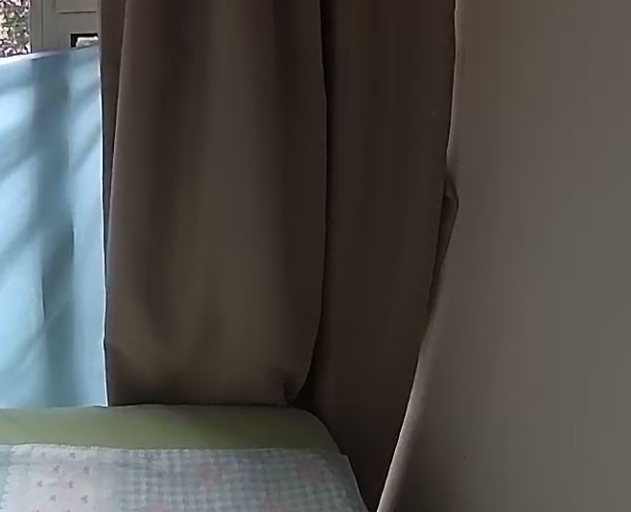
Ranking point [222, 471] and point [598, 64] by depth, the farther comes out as point [222, 471].
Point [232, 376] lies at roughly 1023 millimeters from the camera.
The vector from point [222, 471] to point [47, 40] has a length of 833 millimeters.
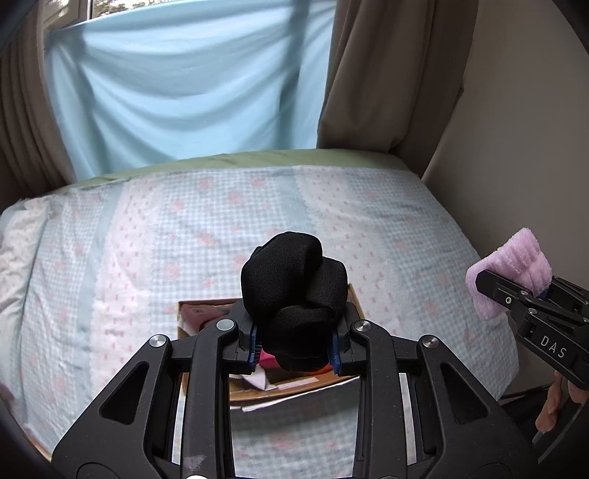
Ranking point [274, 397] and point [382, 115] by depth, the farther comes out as point [382, 115].
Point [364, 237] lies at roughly 603 millimeters from the camera.
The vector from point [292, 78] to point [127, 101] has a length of 713 millimeters.
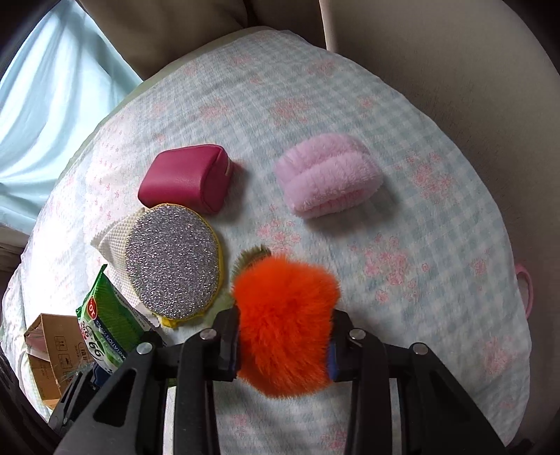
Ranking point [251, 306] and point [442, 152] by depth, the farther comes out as point [442, 152].
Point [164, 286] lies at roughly 171 millimeters from the camera.
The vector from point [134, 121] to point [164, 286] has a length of 366 millimeters.
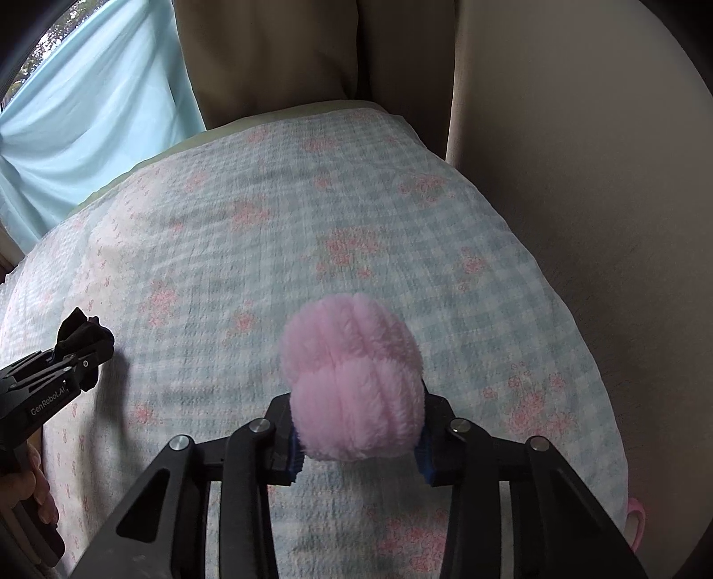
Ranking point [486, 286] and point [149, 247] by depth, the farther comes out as point [149, 247].
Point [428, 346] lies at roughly 169 millimeters from the camera.
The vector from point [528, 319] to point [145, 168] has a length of 658 millimeters.
